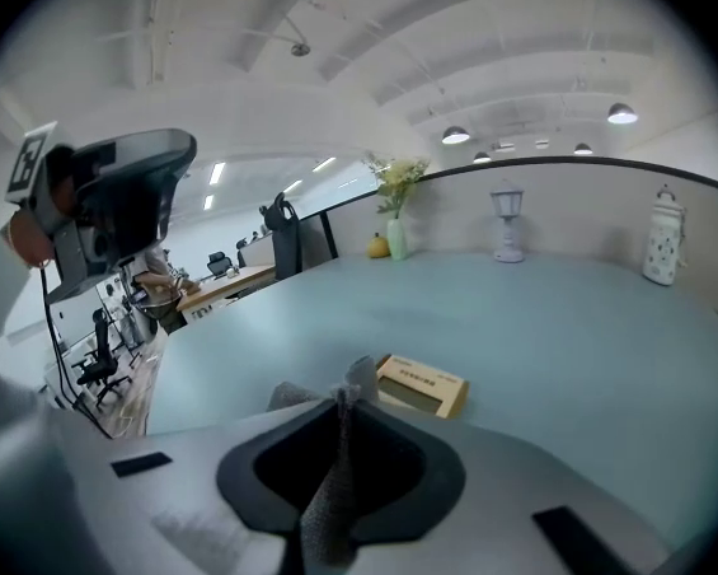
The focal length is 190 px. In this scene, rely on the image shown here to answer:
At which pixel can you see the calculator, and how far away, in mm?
(422, 384), 137 mm

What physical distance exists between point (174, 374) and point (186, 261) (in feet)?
19.404

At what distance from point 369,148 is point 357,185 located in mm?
1523

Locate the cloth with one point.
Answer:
(323, 486)

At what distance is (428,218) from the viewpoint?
614mm

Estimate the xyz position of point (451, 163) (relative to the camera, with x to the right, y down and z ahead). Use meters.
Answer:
(2.886, -3.864, 5.180)

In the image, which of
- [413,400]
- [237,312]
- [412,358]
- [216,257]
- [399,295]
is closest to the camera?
[413,400]

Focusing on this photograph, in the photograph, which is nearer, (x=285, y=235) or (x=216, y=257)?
(x=285, y=235)

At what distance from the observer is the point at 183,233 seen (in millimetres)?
3990

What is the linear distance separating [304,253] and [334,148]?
2.843m

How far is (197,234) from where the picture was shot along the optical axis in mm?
4267

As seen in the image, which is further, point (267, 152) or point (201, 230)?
point (201, 230)

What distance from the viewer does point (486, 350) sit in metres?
0.175

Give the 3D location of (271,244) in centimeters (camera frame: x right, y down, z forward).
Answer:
(-70.7, -35.4, 146.0)

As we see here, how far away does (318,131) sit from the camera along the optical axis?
2691 millimetres

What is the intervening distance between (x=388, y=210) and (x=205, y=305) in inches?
47.19

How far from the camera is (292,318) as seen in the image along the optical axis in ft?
1.166

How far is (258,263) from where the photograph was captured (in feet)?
5.930

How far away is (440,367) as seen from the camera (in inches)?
6.75
